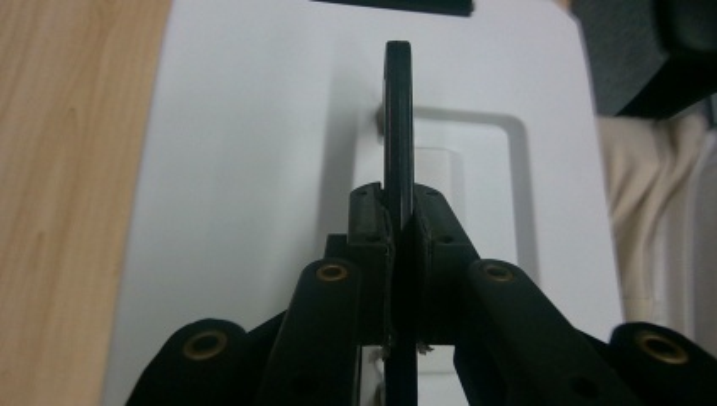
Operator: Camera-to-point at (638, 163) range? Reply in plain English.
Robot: The camera is 34.7 centimeters from the point at (638, 163).
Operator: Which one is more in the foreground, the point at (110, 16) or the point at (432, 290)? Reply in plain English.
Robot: the point at (432, 290)
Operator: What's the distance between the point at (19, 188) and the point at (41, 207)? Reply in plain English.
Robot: My estimate is 2.3 centimeters.
